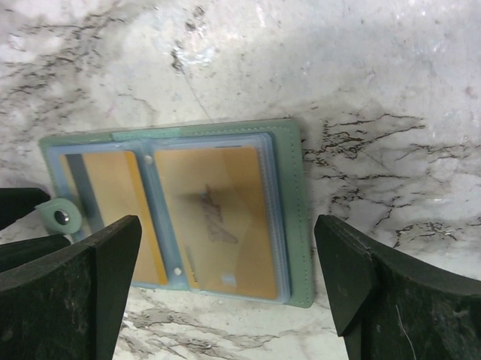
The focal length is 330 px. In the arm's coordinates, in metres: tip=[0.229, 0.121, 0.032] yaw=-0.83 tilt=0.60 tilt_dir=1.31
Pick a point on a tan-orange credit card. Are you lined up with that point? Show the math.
Tan-orange credit card: pixel (211, 175)
Going straight down, the gripper lands at: (244, 202)
Error right in the image: about -0.018 m
Error up in the image: about 0.013 m
Image right, in the arm's axes = (cos(yaw), sin(yaw)) = (cos(-0.83), sin(-0.83)) = (0.675, -0.738)
Image up, in the arm's axes = (-sin(yaw), cos(yaw)) = (0.738, 0.675)
Move = error right * image right + error up * image up = -0.018 * (0.675, -0.738) + 0.013 * (0.738, 0.675) = (-0.003, 0.022) m
Target = tip + move = (0.229, 0.121) + (-0.003, 0.022) = (0.226, 0.143) m
Length of the move = sqrt((-0.003)^2 + 0.022^2) = 0.022 m
Lined up (within 0.02 m)? 0.022 >= 0.02, so no
